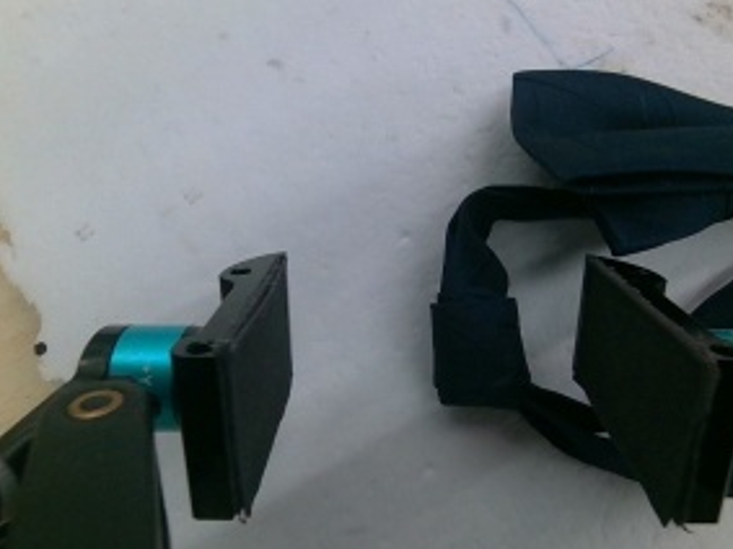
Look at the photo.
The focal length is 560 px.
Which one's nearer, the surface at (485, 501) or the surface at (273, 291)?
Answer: The surface at (273, 291).
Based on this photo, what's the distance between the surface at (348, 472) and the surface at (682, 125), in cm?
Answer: 9.6 centimetres.
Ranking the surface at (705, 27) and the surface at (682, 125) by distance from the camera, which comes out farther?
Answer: The surface at (705, 27).
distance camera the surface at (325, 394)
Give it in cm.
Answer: 12.2 centimetres.
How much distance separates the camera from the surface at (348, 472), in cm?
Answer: 11.7 centimetres.
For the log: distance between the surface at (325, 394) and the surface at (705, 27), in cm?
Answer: 13.0 centimetres.
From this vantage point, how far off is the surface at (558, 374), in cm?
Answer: 11.9 centimetres.
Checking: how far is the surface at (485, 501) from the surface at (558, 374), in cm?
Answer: 3.0 centimetres.
